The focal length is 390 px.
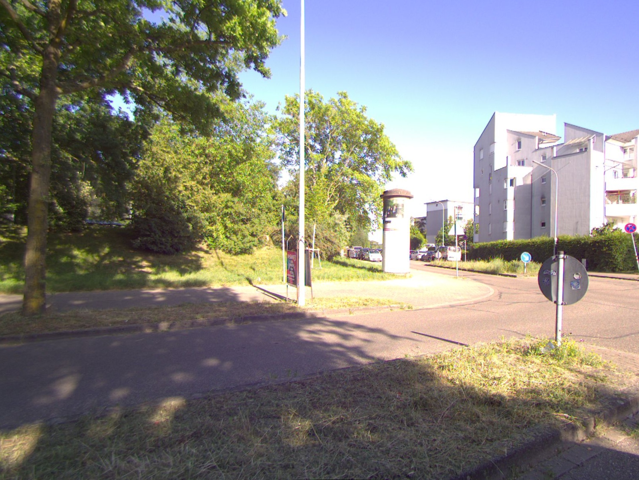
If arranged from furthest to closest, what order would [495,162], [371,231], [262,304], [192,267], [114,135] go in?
[495,162], [371,231], [192,267], [114,135], [262,304]

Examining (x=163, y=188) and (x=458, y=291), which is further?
(x=163, y=188)

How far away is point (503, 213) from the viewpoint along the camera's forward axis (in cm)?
5043

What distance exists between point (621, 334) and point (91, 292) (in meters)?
12.6

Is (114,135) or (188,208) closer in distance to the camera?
(114,135)

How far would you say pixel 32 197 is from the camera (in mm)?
7589

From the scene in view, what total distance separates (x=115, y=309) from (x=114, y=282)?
4.63 m

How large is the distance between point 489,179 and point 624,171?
15384 mm

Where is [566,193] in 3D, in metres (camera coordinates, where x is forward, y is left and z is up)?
(43.36, -28.07, 5.14)

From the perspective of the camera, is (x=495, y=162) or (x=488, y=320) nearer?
(x=488, y=320)

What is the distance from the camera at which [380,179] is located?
32.1 m

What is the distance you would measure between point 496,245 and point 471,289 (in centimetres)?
3124

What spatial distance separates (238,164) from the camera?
21.5 m

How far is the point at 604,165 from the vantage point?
4316cm

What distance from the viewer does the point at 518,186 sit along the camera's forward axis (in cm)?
5009

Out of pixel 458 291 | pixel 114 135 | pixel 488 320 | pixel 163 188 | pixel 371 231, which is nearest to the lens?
pixel 488 320

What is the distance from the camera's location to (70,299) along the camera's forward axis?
33.4ft

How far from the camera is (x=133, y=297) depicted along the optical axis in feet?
35.0

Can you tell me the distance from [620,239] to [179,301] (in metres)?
30.5

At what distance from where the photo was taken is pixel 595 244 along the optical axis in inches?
1120

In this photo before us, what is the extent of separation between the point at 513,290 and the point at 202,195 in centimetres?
1520

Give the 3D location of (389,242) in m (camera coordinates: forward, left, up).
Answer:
(19.06, -3.44, -0.10)

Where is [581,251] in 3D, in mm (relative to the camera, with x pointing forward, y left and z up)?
(30243, -20882, -895)
